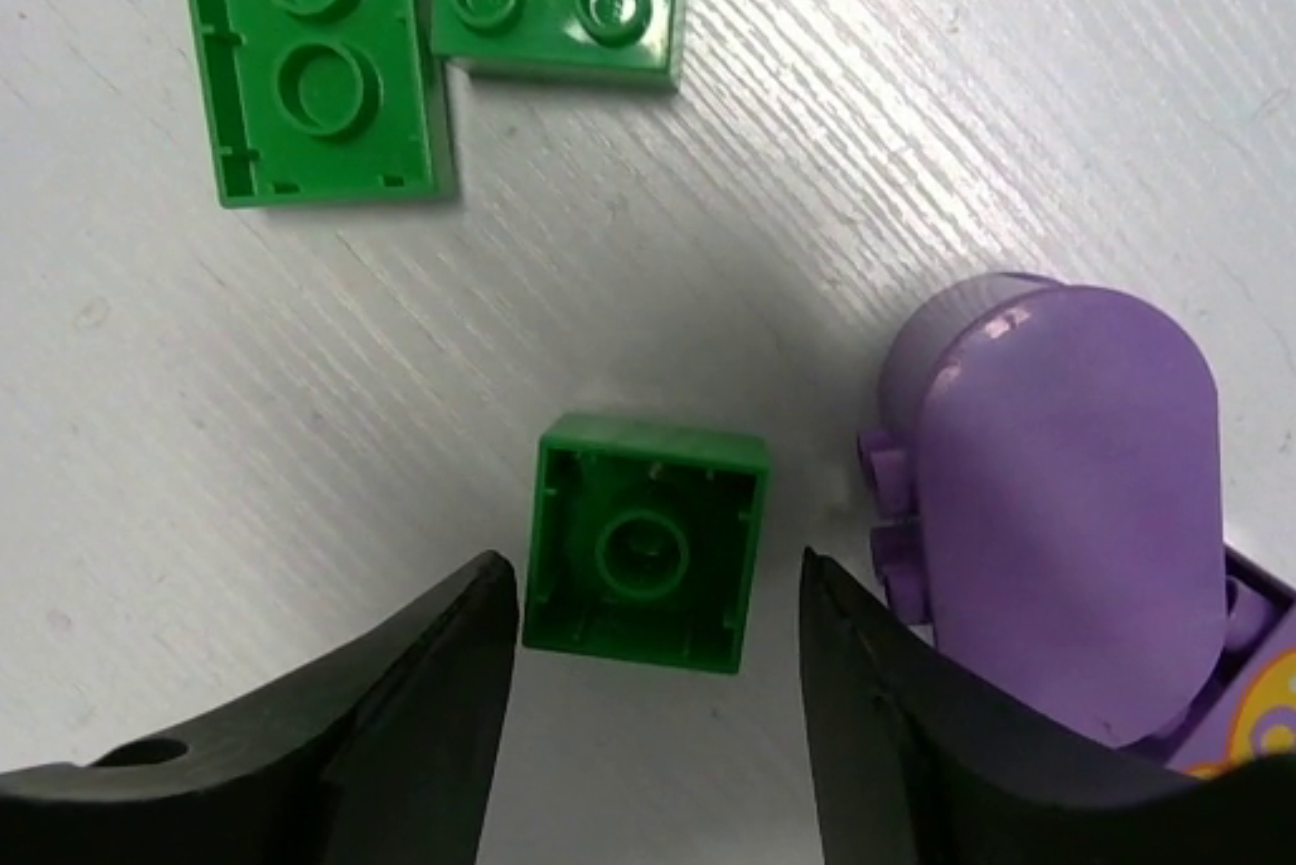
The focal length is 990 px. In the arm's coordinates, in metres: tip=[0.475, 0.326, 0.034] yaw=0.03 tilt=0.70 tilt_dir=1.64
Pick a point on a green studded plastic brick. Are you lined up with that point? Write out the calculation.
Green studded plastic brick: at (649, 513)
Spot straight below the gripper: (654, 575)
Error right in the picture ≈ 0.000 m
Error up in the picture ≈ 0.012 m
Picture right, in the arm's axes = (cos(yaw), sin(yaw)) = (cos(0.03), sin(0.03)) = (1.000, 0.030)
Picture up, in the arm's axes = (-sin(yaw), cos(yaw)) = (-0.030, 1.000)
Move = error right * picture right + error up * picture up = 0.000 * (1.000, 0.030) + 0.012 * (-0.030, 1.000) = (0.000, 0.012) m
Goal = tip + move = (0.475, 0.326) + (0.000, 0.012) = (0.475, 0.338) m
Length of the move = sqrt(0.000^2 + 0.012^2) = 0.012 m
Lined up (within 0.02 m)? 0.012 < 0.02, so yes
